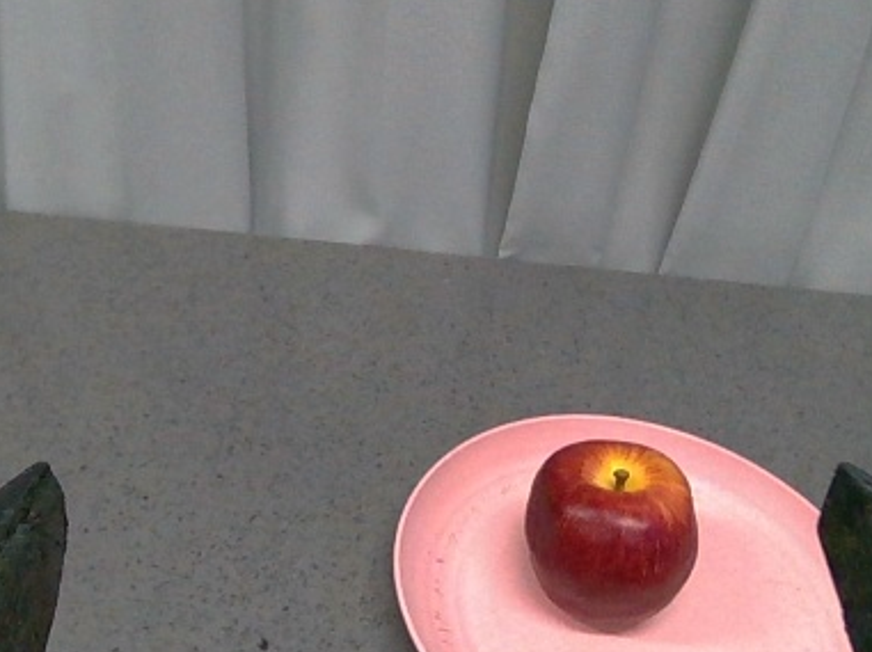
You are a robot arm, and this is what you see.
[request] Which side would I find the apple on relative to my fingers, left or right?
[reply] Right
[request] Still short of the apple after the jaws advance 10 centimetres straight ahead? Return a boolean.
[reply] True
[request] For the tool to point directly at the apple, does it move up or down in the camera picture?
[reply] Down
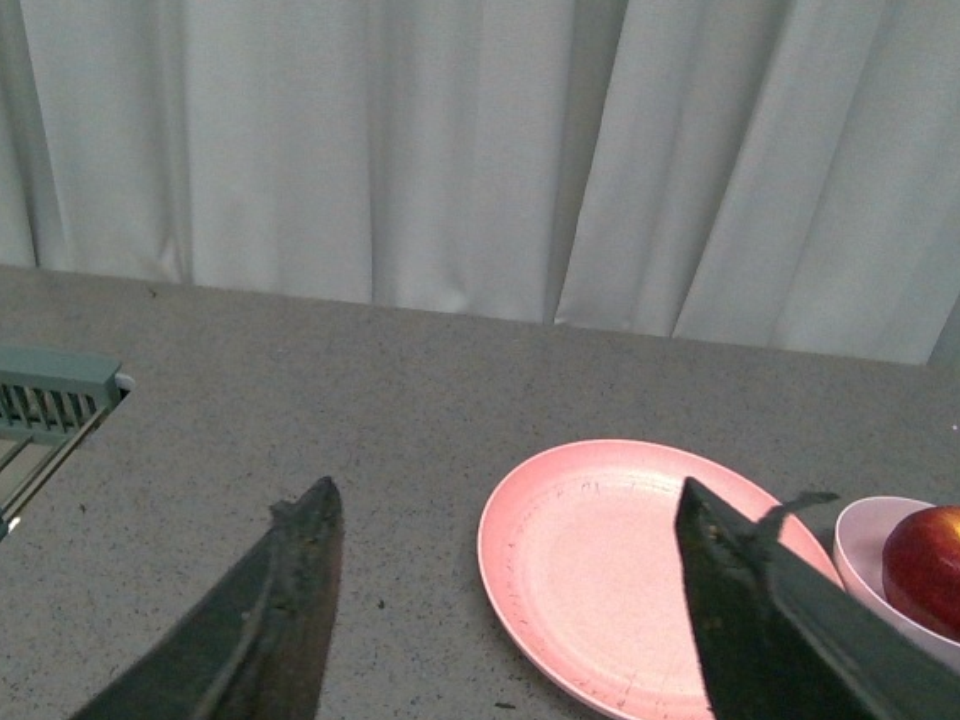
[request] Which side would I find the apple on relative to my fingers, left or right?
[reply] Right
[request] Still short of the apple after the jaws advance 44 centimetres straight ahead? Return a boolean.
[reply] False
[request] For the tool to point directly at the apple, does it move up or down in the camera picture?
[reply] Down
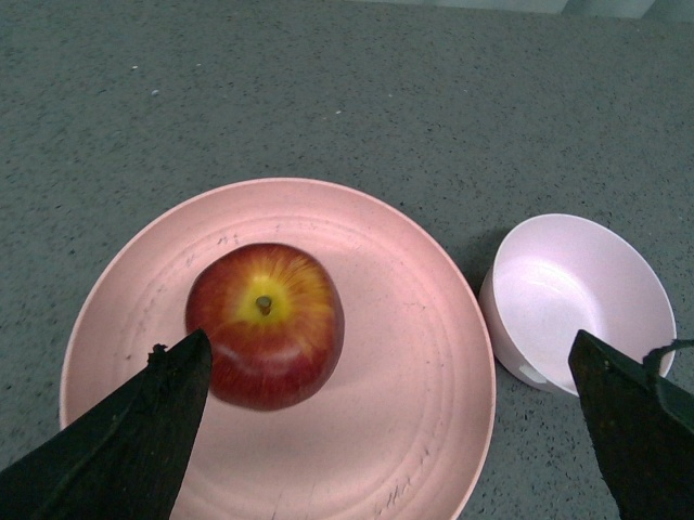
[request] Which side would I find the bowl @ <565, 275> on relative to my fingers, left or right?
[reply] Right
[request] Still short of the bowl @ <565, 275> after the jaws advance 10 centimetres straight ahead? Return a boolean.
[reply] True
